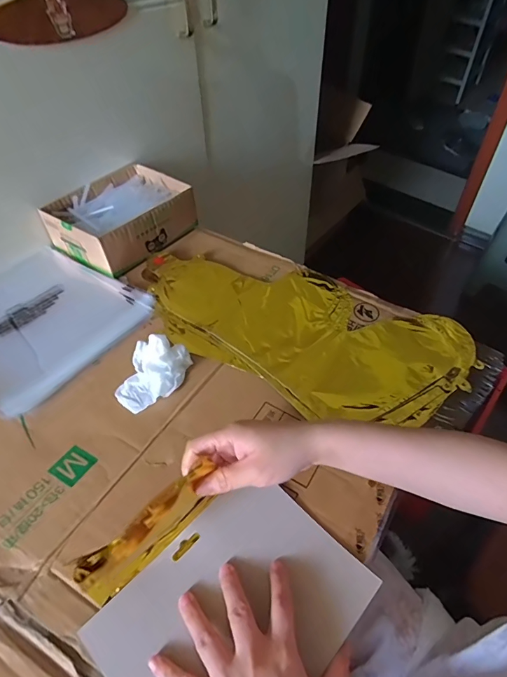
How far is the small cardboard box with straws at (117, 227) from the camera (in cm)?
64.4
